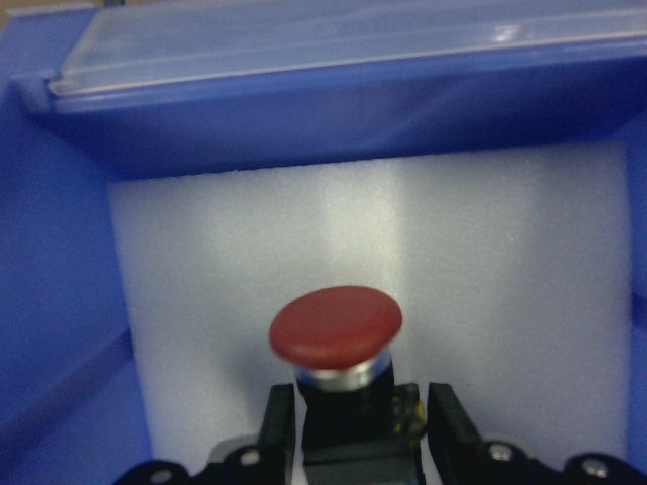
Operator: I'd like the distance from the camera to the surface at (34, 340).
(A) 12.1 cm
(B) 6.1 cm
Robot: A
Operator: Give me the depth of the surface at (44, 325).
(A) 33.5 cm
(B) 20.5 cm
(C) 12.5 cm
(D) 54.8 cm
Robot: C
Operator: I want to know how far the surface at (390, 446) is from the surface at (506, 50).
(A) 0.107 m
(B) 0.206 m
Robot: A
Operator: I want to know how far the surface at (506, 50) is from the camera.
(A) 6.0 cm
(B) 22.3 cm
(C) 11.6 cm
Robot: C
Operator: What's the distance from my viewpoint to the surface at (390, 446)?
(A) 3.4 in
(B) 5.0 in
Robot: B
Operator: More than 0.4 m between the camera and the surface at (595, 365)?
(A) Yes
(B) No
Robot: B
